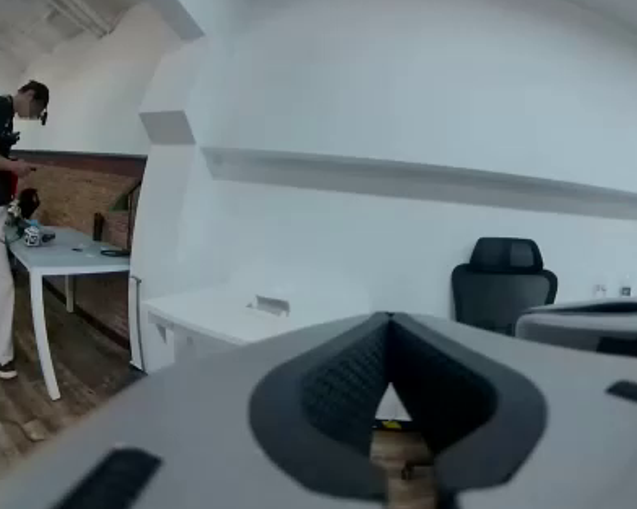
Give the depth of pixel x=473, y=38 relative to the camera. Tell me briefly.
Around 856 millimeters.
is pixel x=415, y=295 closer than 3000 millimeters to the camera
yes
Using depth, how far is pixel x=589, y=38 from pixel x=314, y=282? Answer in a sentence.
The distance is about 2573 millimeters.
How far away from the viewer does pixel x=314, y=282 sit? Tell me briefly.
Maybe 1355 millimeters.
